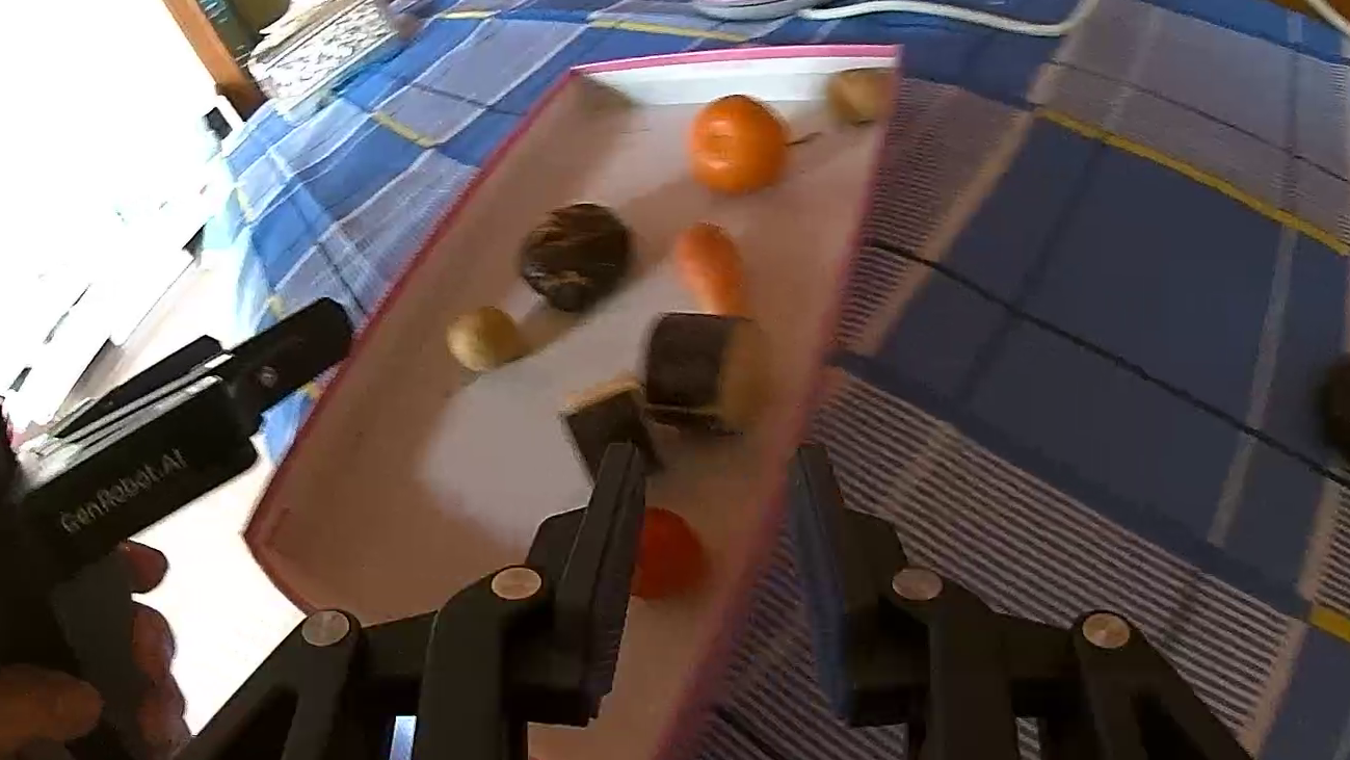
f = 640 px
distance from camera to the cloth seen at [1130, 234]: 0.207 m
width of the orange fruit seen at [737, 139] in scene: 0.040 m
